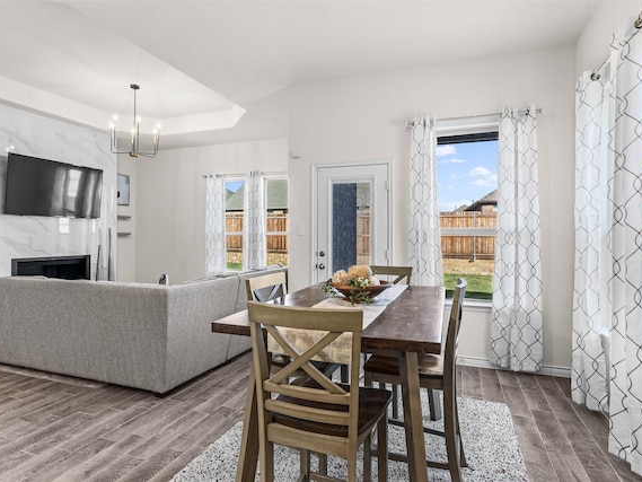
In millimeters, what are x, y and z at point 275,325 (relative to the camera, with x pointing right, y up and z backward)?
(-155, -289, -1396)

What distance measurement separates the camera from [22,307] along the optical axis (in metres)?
3.32

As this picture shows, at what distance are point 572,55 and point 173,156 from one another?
19.5 ft

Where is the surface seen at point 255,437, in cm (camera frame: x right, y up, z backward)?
(-27, -82, -171)

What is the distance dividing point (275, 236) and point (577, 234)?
14.6 feet

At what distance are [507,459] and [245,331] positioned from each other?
1.58 metres

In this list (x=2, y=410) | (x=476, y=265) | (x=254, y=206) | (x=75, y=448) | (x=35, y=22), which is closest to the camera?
(x=75, y=448)

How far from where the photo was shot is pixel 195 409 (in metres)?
2.77

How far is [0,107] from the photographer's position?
15.5 ft

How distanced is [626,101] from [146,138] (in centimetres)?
612

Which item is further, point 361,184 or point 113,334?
point 361,184

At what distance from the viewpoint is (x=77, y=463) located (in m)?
2.09

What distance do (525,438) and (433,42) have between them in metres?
3.00

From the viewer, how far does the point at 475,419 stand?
2622 millimetres

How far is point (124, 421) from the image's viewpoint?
8.44ft

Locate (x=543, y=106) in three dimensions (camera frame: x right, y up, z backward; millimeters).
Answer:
(1901, 1149, -3538)

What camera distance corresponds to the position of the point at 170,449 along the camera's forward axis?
2.24 m

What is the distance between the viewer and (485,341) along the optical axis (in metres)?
3.75

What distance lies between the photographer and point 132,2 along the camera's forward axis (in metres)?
2.79

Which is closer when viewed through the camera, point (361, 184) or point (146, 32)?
point (146, 32)

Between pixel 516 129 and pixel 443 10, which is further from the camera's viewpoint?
pixel 516 129

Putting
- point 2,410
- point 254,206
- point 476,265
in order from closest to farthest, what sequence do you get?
point 2,410 < point 476,265 < point 254,206

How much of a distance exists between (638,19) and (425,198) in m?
1.97
